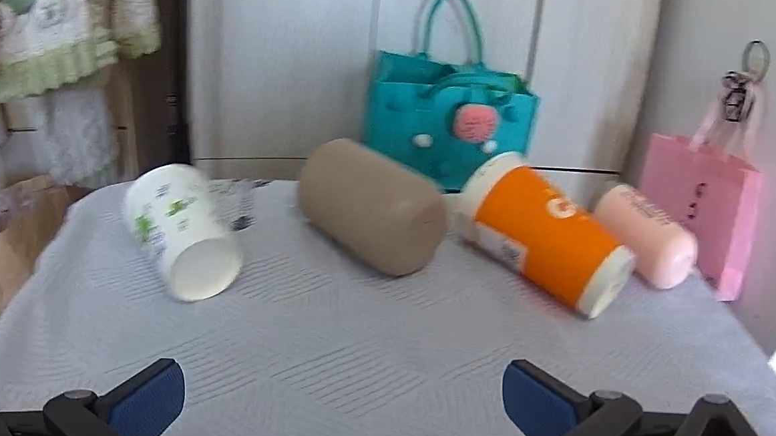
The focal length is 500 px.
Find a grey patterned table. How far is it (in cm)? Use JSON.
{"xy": [332, 356], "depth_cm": 29.8}
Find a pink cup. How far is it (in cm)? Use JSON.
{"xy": [646, 236], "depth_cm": 38.4}
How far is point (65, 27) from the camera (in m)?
0.559
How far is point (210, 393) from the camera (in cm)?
26.4
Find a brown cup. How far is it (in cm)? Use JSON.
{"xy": [372, 216], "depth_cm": 34.7}
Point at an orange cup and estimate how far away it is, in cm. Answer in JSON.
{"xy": [549, 236], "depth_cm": 34.7}
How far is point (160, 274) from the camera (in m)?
0.315
